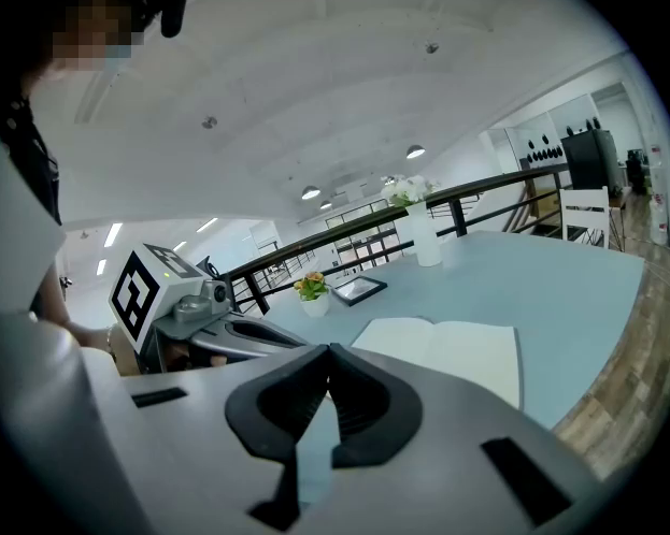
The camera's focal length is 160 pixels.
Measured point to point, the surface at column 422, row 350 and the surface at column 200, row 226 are 642 centimeters apart.
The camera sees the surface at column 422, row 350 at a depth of 24 centimeters.
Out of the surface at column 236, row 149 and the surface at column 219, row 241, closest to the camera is the surface at column 236, row 149.
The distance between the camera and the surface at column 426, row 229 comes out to 54 centimeters.
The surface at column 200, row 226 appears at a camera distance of 441 centimeters.
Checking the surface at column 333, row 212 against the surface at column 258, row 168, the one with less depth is the surface at column 258, row 168.
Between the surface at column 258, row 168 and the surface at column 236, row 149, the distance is 96 centimeters.
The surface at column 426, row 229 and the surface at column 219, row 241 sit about 645 centimeters from each other.
